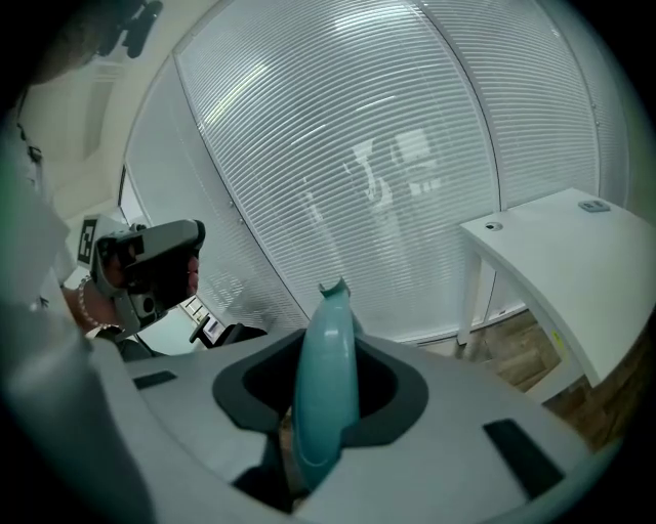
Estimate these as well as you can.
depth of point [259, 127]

It's 468 mm away.

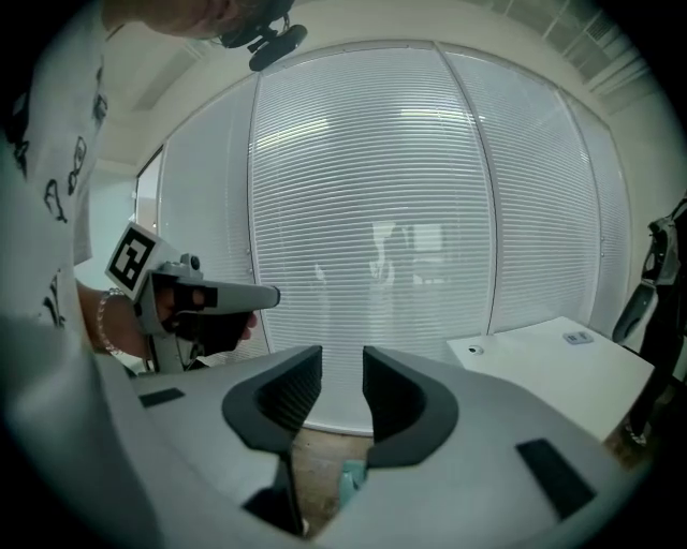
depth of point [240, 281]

It's 758 mm away.

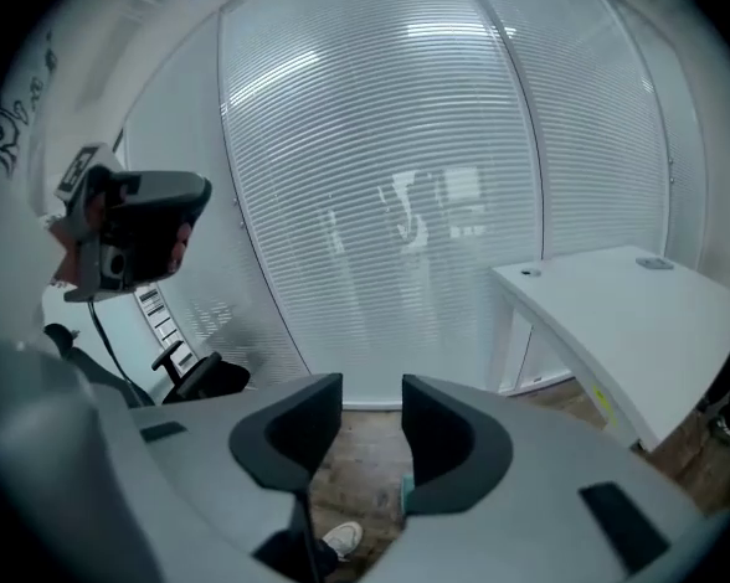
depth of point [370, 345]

It's 810 mm away.

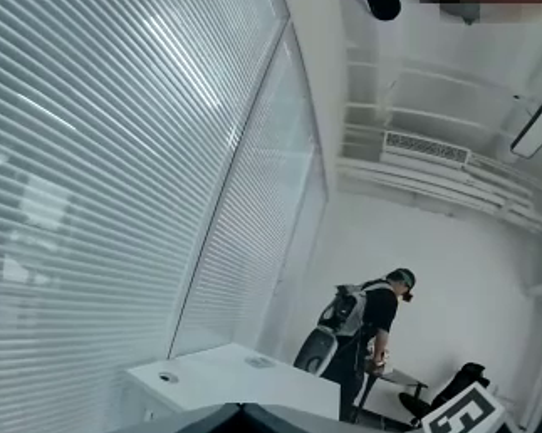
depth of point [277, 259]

It's 1739 mm away.

